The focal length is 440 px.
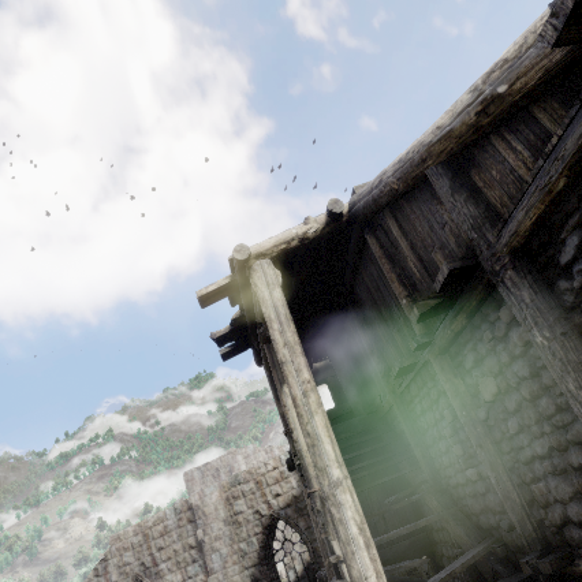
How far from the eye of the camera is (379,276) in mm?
7869

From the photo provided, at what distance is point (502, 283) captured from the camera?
4.25 metres

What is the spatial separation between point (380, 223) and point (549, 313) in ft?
12.3

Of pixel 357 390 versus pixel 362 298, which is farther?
pixel 357 390

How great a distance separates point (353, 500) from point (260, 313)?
3.66 m

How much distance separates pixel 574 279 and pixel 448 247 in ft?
6.31

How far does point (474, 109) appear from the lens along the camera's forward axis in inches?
160

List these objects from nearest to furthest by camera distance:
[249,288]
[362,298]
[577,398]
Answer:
[577,398], [249,288], [362,298]

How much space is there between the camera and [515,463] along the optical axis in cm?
511

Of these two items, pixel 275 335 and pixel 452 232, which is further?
pixel 275 335

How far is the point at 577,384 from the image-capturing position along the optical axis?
140 inches

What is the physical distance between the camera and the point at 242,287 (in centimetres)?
806

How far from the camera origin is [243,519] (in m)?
16.3

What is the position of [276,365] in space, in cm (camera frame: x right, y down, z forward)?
(-28, 154, 883)

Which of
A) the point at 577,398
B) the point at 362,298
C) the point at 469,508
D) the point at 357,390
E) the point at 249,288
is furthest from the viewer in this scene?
the point at 357,390

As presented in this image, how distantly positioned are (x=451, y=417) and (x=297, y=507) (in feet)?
37.4

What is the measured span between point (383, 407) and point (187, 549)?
39.9 feet

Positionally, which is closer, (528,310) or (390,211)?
(528,310)

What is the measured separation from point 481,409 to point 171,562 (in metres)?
16.5

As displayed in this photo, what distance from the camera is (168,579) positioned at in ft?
55.0

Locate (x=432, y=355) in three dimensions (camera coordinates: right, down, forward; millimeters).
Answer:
(2075, 963, 6321)

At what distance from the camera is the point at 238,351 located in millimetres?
10846

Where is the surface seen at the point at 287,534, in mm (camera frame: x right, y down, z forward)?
(-150, 12553, 21704)
